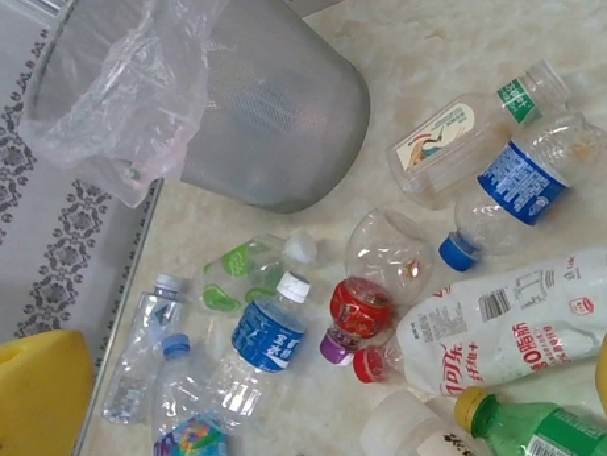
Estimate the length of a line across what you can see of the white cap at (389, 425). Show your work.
True size ~ 3.2 cm
Endpoints: (373, 410), (405, 439)
Apparent size = sqrt((405 - 373)**2 + (439 - 410)**2) = 43 px
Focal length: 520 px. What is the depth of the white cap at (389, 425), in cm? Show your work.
Depth = focal length * true size / apparent size = 520 * 3.2 / 43 = 38.7 cm
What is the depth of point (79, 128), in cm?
40.1
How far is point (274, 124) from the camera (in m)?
0.505
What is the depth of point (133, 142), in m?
0.410
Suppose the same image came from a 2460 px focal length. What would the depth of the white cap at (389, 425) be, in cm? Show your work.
Depth = focal length * true size / apparent size = 2460 * 3.2 / 43 = 183.1 cm
